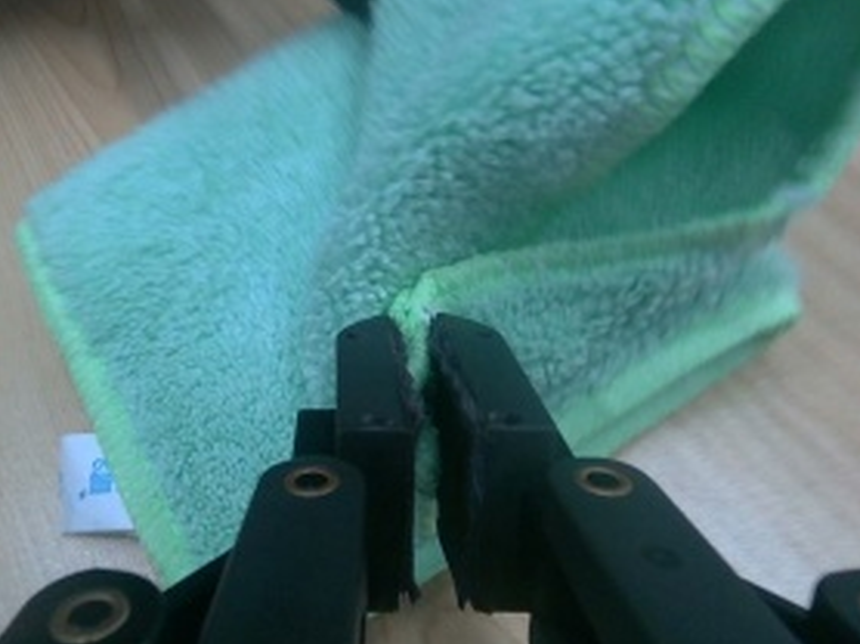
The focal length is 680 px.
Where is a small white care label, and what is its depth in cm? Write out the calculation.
Position in the image: (88, 490)
Edges: (87, 435), (99, 530)
Size in the image = sqrt((99 - 87)**2 + (530 - 435)**2) = 96 px
Real size ~ 2.2 cm
Distance = focal length * real size / size in the image = 680 * 2.2 / 96 = 15.6 cm
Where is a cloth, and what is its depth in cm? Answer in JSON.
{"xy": [527, 156], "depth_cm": 9.4}
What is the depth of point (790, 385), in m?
0.125
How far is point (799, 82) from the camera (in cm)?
10.3
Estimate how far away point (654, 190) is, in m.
0.103
